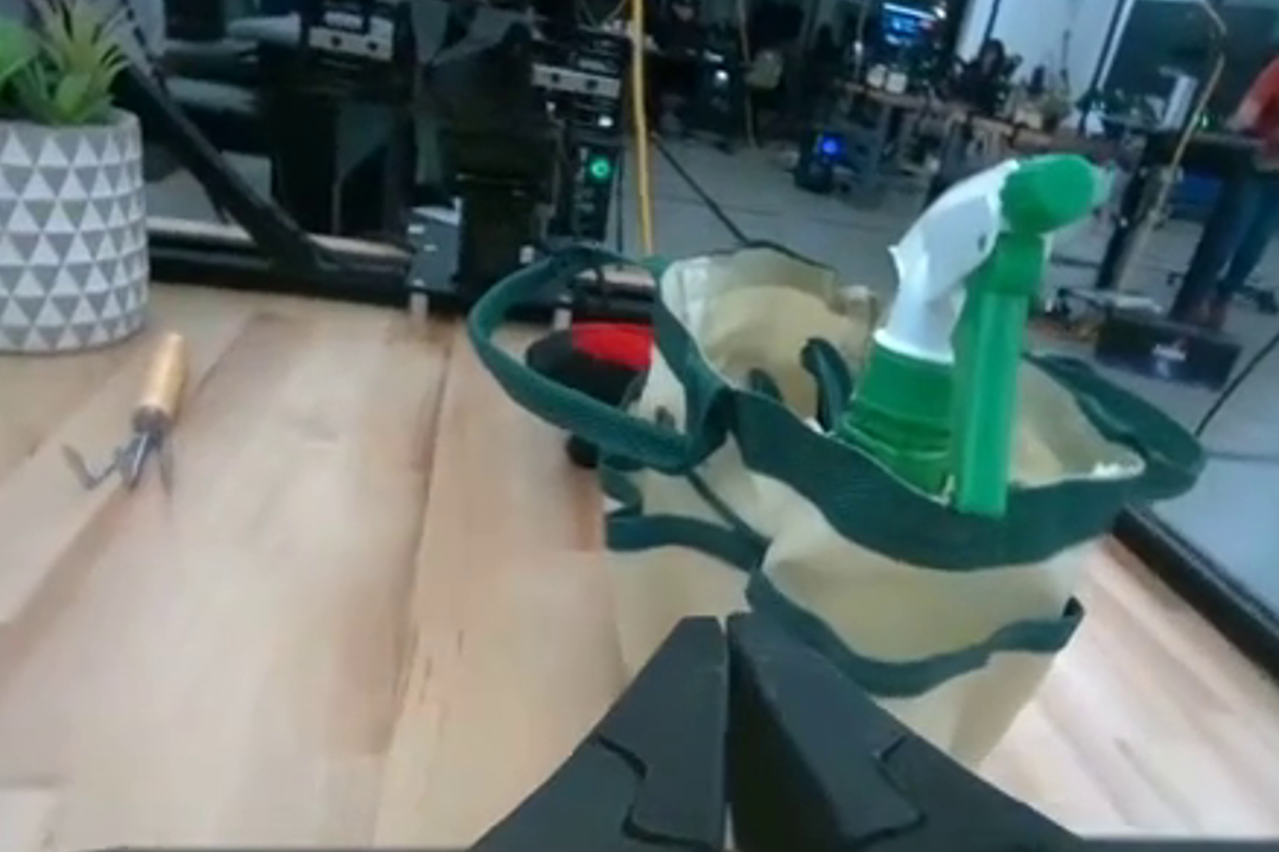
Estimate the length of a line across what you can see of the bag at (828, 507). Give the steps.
True span ≈ 16.6 cm
Edges: (503, 386), (1072, 599)
Span in the image = √((1072 - 503)² + (599 - 386)²) = 608 px
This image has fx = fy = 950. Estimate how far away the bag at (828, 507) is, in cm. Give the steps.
Distance = focal length · true span / span in the image = 950 · 16.6 / 608 = 25.9 cm
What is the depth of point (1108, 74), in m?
4.246
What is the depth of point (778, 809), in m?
0.080
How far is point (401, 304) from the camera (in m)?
0.721
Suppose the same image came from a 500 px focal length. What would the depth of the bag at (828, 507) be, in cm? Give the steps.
Distance = focal length · true span / span in the image = 500 · 16.6 / 608 = 13.7 cm
